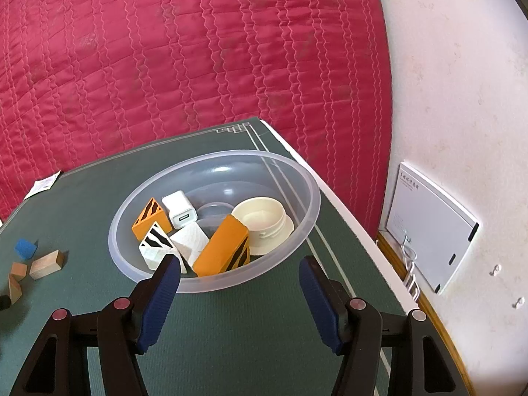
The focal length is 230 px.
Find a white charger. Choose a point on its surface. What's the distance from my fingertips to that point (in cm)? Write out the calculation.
Where the fingertips would meet: pixel (240, 261), depth ~ 12.9 cm
White charger: pixel (181, 209), depth ~ 24.2 cm
Ahead = object depth - fingertip depth = 24.2 - 12.9 = 11.3 cm
Right of the fingertips ~ -6.4 cm
Down from the fingertips ~ -2.5 cm
Distance = sqrt(ahead**2 + right**2 + down**2) = sqrt(11.3**2 + (-6.4)**2 + (-2.5)**2) = 13.2 cm
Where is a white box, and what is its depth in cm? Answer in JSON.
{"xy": [429, 233], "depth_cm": 56.9}
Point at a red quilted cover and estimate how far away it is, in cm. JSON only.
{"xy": [171, 52], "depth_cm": 48.0}
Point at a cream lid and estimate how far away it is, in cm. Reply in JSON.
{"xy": [264, 224], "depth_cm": 20.3}
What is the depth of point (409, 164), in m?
0.64
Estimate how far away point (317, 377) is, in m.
0.10
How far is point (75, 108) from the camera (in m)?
0.50
